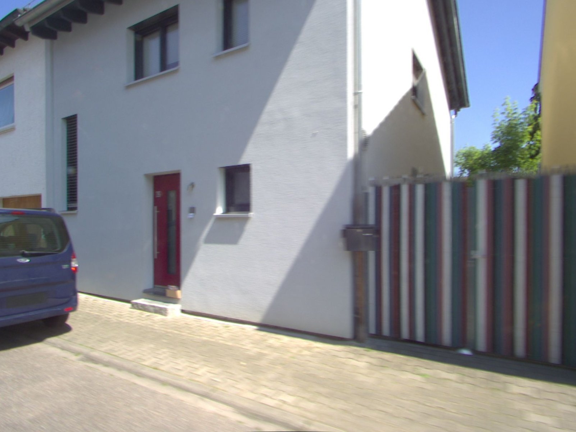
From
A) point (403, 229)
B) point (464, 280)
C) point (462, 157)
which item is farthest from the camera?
point (462, 157)

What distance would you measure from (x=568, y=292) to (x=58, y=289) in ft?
19.9

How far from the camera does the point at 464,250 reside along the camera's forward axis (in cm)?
403

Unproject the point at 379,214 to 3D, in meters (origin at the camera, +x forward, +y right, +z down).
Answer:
(4.59, 1.19, -0.02)

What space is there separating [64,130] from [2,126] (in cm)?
488

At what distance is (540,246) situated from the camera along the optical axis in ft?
12.1

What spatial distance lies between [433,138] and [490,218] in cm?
636

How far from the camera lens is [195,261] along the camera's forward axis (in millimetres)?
5910

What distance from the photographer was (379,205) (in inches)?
180

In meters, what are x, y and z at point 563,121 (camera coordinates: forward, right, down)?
(7.16, 5.56, -1.83)

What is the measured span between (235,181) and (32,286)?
10.3 ft

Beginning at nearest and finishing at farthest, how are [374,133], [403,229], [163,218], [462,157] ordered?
[403,229]
[374,133]
[163,218]
[462,157]

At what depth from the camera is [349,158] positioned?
453 centimetres

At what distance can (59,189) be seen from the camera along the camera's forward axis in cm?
828

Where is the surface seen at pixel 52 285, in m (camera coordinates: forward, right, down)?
(4.74, -3.17, 0.90)

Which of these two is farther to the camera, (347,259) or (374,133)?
(374,133)

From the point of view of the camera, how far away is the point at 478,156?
13244mm

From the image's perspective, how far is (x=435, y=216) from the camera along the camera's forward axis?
4.24 meters

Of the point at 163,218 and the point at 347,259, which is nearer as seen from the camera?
the point at 347,259

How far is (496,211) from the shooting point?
3.88 meters

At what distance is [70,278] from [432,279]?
4.85 m

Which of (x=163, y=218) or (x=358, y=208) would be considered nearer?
(x=358, y=208)

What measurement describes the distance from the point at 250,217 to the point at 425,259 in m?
2.53
